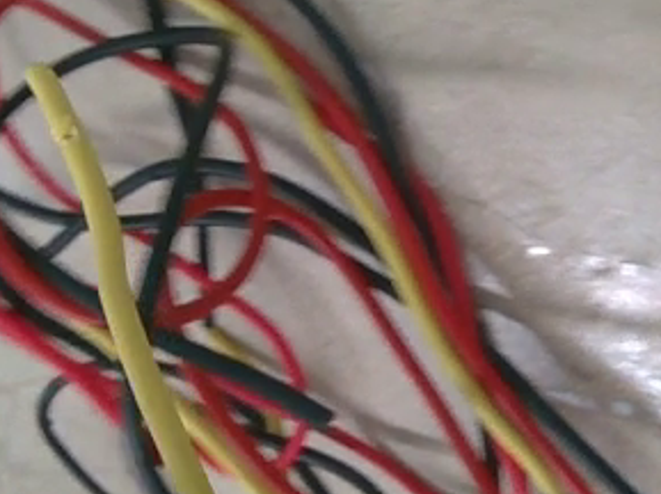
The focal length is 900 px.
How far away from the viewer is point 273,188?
0.17 m

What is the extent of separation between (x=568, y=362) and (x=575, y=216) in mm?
27

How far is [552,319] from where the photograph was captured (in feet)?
0.49

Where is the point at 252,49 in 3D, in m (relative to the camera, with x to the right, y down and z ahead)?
(-0.013, -0.034, 0.156)

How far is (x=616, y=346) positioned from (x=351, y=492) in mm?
80

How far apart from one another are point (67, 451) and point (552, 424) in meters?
0.17

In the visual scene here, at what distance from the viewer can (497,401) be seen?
15.2 centimetres

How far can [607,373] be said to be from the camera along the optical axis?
0.15m

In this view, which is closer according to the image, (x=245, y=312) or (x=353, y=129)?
(x=353, y=129)

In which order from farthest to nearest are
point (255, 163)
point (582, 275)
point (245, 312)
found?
1. point (245, 312)
2. point (255, 163)
3. point (582, 275)

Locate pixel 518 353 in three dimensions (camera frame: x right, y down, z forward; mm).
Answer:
(33, 19, 156)

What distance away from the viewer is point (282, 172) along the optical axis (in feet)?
0.57

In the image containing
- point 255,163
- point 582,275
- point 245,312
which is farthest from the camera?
point 245,312

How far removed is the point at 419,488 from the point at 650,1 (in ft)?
0.35

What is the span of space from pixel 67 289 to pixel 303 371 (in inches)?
2.46

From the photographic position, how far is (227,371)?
0.461 ft

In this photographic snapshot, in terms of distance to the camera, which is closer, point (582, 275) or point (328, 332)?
point (582, 275)

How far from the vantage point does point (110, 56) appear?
175 mm

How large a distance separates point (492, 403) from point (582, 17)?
0.07 m

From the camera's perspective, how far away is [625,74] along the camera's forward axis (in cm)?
12.5

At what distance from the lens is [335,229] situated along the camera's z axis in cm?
16.8

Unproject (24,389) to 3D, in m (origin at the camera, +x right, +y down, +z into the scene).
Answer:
(-0.090, 0.042, 0.277)
